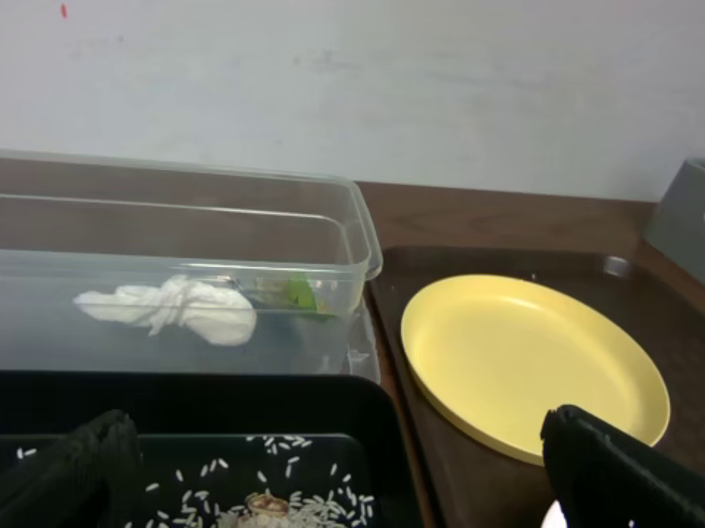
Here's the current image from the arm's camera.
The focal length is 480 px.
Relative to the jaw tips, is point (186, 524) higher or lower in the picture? Lower
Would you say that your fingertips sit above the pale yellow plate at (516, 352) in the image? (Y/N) N
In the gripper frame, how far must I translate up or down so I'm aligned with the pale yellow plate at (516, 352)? Down: 15.0 centimetres
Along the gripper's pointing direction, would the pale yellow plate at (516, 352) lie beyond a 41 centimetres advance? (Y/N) N
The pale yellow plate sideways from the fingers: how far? Right: 13.7 centimetres
